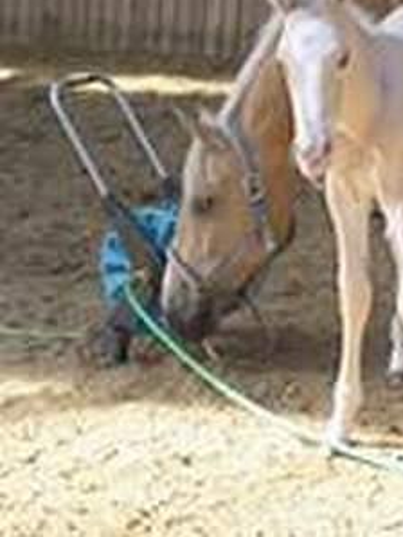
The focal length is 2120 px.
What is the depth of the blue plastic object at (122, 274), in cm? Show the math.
Opposite edges: (169, 200), (129, 327)
True span ≈ 35.6 cm
Apparent span = √((169 − 129)² + (327 − 200)²) = 133 px
Distance = focal length × true span ÷ apparent span = 2120 × 35.6 ÷ 133 = 567.5 cm
